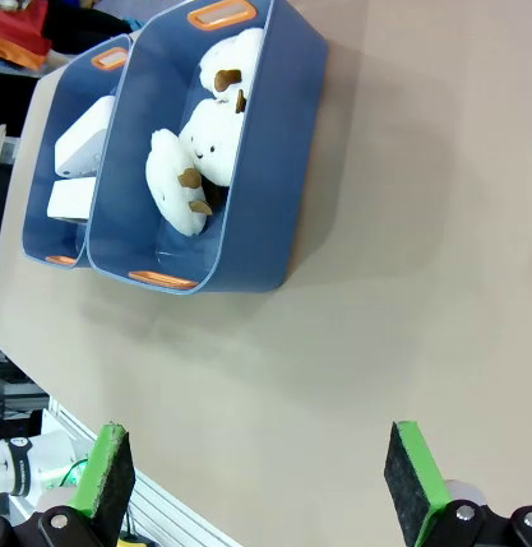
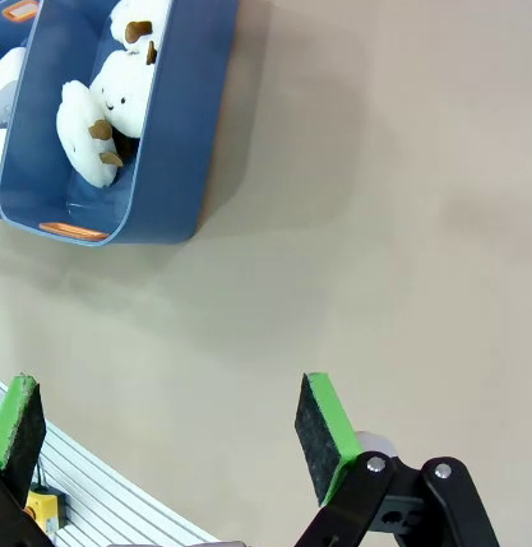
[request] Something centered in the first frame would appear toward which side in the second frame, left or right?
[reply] Left
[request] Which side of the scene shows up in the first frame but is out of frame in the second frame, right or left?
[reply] Left
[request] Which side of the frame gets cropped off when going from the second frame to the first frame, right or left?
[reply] Right
